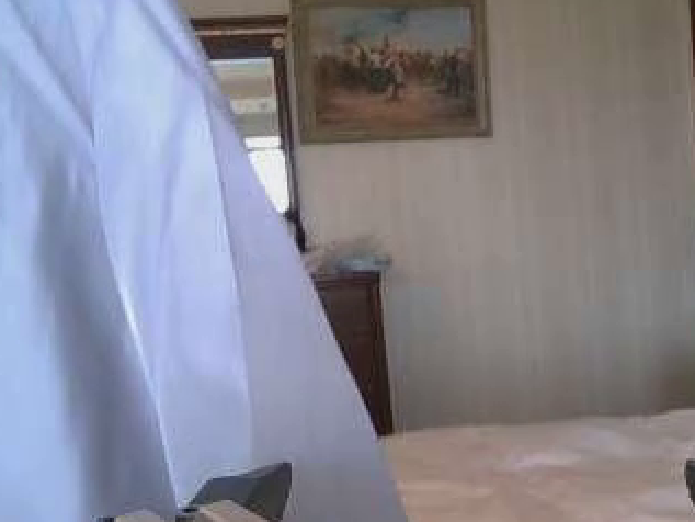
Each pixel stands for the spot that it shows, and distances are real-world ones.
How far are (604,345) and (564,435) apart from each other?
91.15 inches

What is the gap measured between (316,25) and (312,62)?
154 mm

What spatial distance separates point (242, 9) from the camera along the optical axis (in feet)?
11.684

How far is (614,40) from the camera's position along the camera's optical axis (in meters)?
3.748

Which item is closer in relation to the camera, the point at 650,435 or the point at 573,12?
the point at 650,435

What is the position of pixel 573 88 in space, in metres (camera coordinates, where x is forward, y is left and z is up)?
(3.732, -0.995, 0.757)

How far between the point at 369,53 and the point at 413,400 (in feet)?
4.809

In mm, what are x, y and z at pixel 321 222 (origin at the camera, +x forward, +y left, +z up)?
(3613, 100, 157)

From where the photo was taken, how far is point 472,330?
3.702 m

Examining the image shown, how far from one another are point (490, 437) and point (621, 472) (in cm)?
32.8

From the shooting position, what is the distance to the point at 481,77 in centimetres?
367.3

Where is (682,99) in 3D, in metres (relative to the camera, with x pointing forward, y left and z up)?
(3.790, -1.521, 0.733)

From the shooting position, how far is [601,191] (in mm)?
3758

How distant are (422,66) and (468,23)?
0.917 ft

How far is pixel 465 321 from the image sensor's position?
12.137 ft

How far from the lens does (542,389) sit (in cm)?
374.5

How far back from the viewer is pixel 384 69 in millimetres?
3620

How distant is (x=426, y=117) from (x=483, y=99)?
10.34 inches

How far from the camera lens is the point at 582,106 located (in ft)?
12.261

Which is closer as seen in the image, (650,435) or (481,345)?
(650,435)
